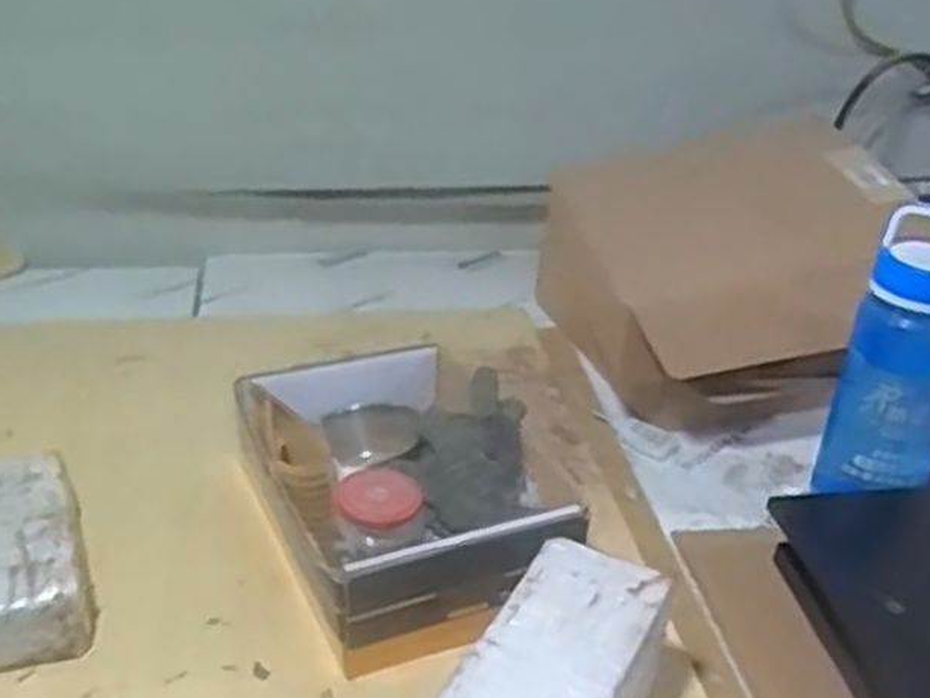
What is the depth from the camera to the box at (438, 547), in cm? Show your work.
Opposite edges: (326, 361), (465, 644)
True span parallel to the image plane ≈ 26.8 cm
Span in the image = sqrt((465 - 326)^2 + (644 - 361)^2) = 315 px
Focal length ≈ 1030 px
Distance from the camera = focal length * true span / span in the image = 1030 * 26.8 / 315 = 87.6 cm
